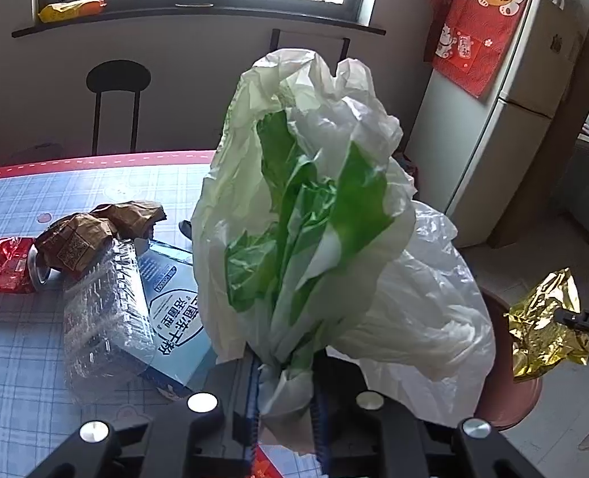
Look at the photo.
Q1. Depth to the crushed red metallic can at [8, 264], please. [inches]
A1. The crushed red metallic can at [8, 264] sits about 13 inches away.

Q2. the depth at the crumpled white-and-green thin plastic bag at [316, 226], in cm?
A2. 8 centimeters or so.

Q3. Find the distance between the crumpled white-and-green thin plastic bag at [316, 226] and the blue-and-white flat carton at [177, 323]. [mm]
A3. It's about 250 millimeters.

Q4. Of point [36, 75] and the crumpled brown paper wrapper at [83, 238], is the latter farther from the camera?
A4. No.

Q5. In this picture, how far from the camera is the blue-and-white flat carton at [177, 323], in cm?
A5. 29 centimeters.

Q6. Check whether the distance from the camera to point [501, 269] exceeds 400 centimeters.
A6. No.

